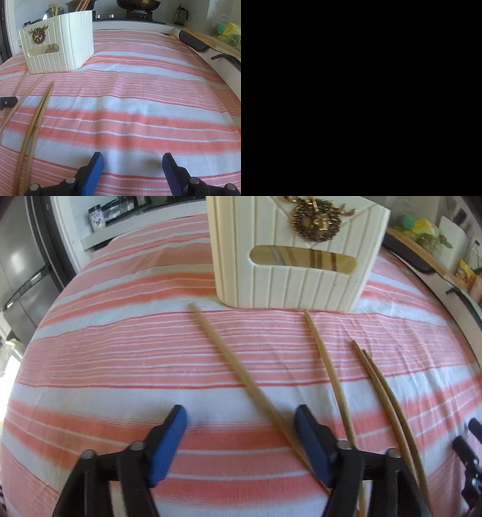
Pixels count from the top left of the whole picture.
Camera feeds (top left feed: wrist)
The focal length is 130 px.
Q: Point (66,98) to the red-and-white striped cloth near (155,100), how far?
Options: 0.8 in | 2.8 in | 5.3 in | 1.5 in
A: 5.3 in
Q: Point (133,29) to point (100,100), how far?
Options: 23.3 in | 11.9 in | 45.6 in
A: 23.3 in
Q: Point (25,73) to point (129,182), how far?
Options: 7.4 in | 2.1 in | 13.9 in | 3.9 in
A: 13.9 in
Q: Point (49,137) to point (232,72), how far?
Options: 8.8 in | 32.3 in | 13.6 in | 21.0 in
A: 13.6 in
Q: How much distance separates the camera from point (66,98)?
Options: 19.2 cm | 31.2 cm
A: 19.2 cm
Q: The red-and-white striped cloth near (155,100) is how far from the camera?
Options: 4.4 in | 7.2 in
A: 7.2 in
